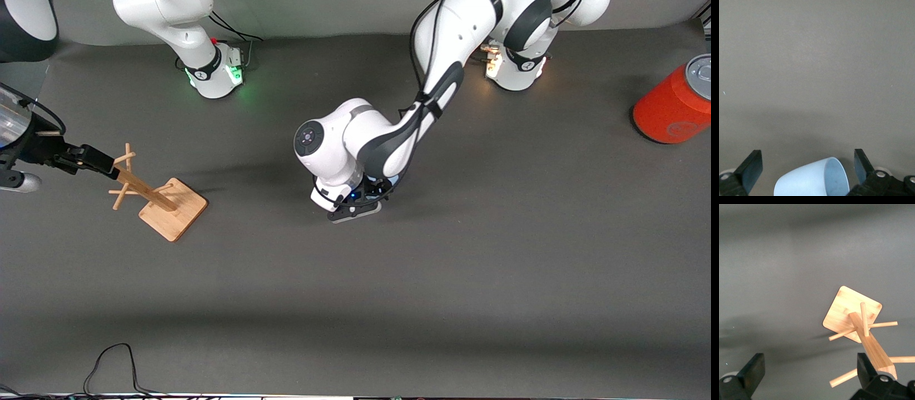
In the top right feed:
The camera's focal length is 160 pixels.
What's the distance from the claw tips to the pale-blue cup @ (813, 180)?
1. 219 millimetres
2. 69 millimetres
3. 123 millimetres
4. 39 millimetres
2. 69 millimetres
